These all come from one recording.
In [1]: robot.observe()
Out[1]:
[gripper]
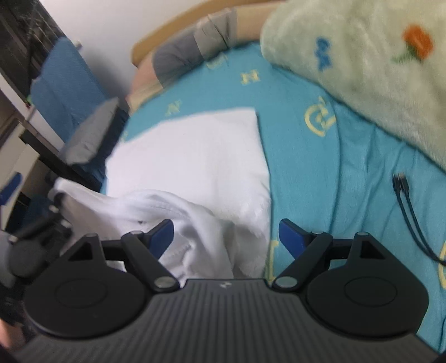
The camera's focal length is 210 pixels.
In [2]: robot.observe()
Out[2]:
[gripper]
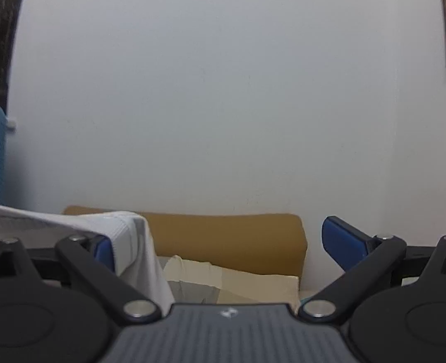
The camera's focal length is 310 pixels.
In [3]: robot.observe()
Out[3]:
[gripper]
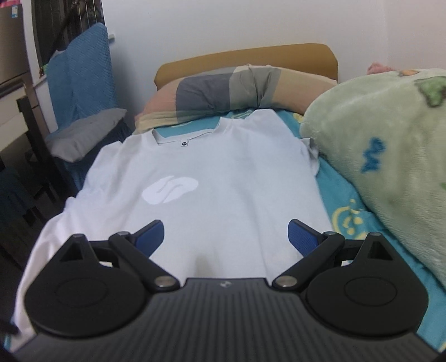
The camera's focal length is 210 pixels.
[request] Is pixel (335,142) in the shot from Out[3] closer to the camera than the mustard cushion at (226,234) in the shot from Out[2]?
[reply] yes
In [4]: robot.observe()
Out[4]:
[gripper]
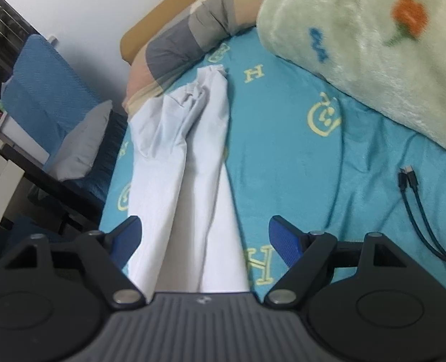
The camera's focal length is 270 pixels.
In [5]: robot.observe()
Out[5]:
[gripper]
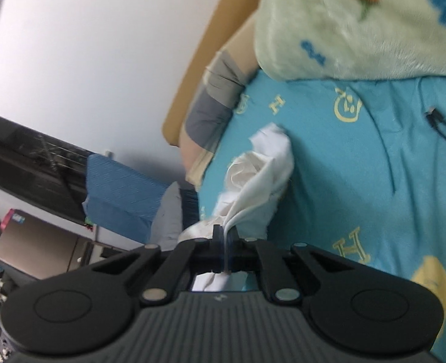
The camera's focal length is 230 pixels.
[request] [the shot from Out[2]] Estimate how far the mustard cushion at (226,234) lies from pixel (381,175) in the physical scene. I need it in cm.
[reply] 64.0 centimeters
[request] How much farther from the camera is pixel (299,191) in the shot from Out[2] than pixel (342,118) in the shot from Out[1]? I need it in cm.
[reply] 82.4 centimeters
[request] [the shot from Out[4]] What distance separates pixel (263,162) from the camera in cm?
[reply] 34.9 centimeters
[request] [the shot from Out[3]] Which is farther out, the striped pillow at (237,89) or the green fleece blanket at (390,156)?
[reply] the striped pillow
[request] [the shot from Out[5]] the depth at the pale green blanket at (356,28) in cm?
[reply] 19.6 centimeters
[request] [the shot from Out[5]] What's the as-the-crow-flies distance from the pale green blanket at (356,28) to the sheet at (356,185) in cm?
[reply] 19.7 centimeters
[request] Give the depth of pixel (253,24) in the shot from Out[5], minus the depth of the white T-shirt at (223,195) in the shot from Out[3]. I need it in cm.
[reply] 30.0 centimeters
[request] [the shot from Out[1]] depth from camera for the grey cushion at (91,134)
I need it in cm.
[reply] 76.2 centimeters
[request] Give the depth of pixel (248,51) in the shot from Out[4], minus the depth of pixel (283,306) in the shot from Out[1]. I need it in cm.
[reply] 50.1 centimeters
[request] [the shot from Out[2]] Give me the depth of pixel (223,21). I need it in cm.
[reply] 97.0 centimeters
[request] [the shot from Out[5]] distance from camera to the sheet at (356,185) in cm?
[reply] 24.3 centimeters
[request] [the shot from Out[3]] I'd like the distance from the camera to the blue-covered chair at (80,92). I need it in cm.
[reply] 87.4 centimeters
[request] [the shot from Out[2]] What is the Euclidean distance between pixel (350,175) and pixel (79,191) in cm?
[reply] 101.0 centimeters
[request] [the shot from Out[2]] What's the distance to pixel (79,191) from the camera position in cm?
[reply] 105.5 centimeters
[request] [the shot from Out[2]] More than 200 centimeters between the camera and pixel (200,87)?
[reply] no
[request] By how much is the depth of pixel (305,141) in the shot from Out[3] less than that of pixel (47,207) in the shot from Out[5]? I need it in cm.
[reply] 130.0 centimeters
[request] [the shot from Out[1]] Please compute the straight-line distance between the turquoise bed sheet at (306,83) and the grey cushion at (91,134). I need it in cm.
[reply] 85.6 centimeters
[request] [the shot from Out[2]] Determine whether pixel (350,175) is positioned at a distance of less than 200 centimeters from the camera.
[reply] yes
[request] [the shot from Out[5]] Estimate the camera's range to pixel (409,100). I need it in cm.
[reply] 20.1 centimeters
